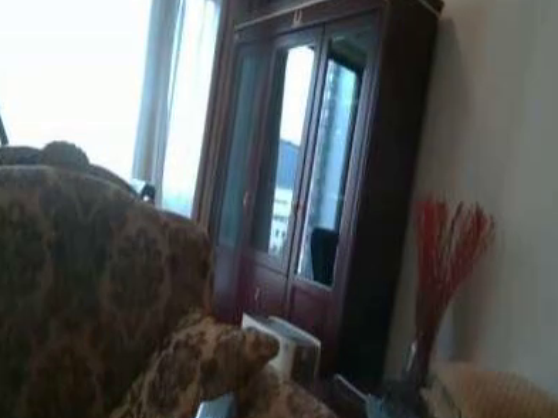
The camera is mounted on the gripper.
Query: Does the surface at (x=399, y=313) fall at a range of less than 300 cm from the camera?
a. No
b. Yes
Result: b. Yes
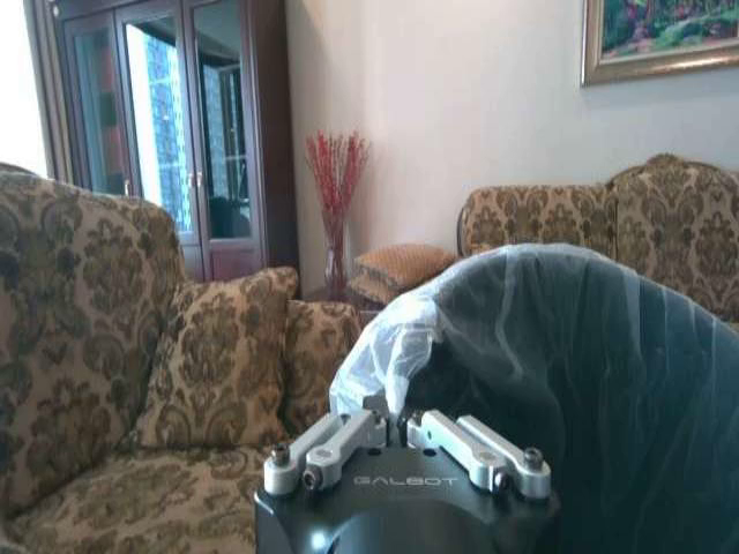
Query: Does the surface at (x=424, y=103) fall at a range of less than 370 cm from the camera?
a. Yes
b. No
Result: a. Yes
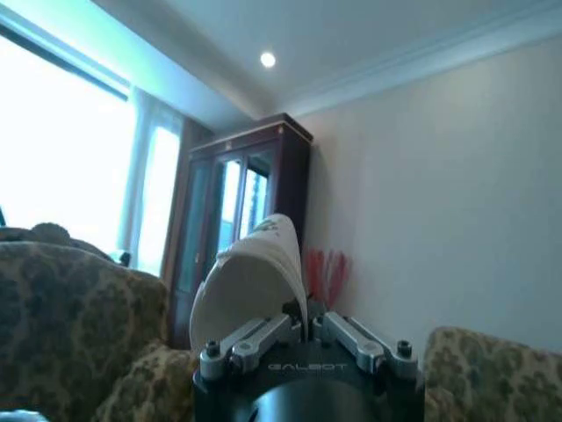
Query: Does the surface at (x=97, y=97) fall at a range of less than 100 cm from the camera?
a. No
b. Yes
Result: a. No
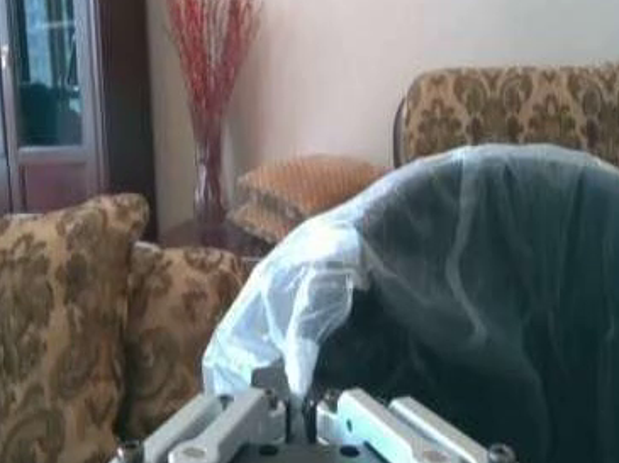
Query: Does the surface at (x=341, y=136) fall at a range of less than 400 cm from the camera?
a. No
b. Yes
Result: b. Yes
